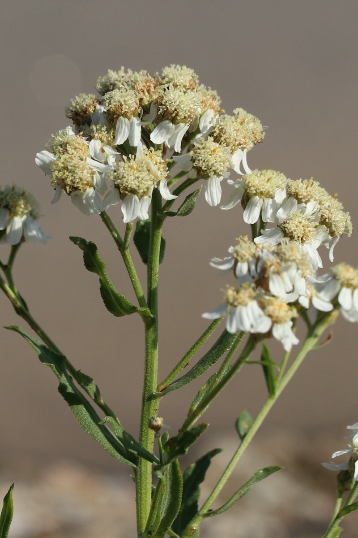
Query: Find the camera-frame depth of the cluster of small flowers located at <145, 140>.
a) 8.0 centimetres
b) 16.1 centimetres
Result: b
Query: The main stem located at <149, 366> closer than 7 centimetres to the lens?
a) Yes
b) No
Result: b
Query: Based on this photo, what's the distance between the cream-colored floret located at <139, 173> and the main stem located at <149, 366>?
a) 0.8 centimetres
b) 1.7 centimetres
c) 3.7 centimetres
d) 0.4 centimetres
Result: c
